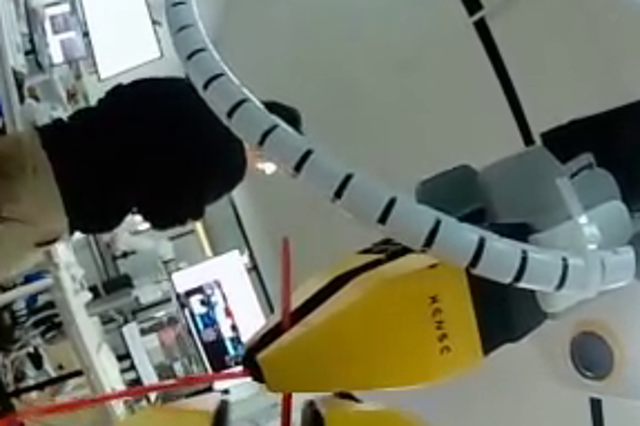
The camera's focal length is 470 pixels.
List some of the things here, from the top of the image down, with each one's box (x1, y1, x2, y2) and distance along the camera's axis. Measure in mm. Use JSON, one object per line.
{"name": "computer monitor", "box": [31, 0, 89, 67], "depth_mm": 2193}
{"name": "computer monitor", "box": [172, 252, 265, 370], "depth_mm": 2147}

